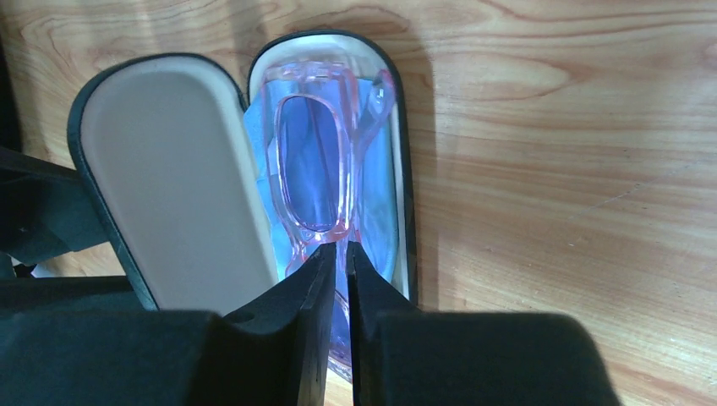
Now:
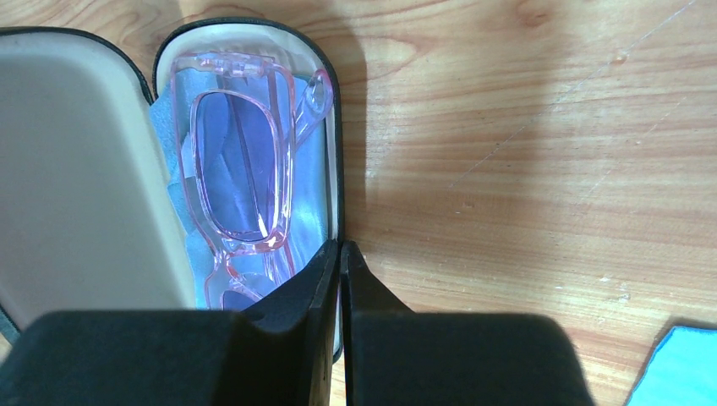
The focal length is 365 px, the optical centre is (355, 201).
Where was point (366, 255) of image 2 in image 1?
[457, 267]
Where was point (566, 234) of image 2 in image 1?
[693, 288]
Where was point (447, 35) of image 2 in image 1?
[611, 67]
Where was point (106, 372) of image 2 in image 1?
on the gripper
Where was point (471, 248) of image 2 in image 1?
[576, 282]
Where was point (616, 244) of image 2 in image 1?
out of view
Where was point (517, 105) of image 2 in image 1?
[674, 149]
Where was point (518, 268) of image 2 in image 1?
[625, 311]
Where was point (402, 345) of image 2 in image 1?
on the gripper
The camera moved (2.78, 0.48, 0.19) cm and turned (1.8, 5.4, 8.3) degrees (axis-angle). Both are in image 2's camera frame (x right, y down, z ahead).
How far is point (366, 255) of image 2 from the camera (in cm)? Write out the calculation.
In image 1: (457, 267)
Lens distortion: small
With the camera's turn undone = (457, 267) rotated by (-1.8, -5.4, -8.3) degrees = (430, 265)
Shift in x = 430 - 366 = 64 px
Pixels from centre = 430 - 355 = 75 px
Depth = (focal length × move right - pixels from centre × move ahead) / shift = (365 × 2.78 - 75 × 0.19) / 64 = (1014.7 - 14.25) / 64 = 1000.45 / 64 = 15.6 cm
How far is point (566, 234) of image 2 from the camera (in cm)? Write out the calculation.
In image 1: (693, 288)
Lens distortion: small
With the camera's turn undone = (693, 288) rotated by (-1.8, -5.4, -8.3) degrees = (645, 249)
Shift in x = 645 - 566 = 79 px
Pixels from centre = 645 - 355 = 290 px
Depth = (focal length × move right - pixels from centre × move ahead) / shift = (365 × 2.78 - 290 × 0.19) / 79 = (1014.7 - 55.1) / 79 = 959.6 / 79 = 12.1 cm
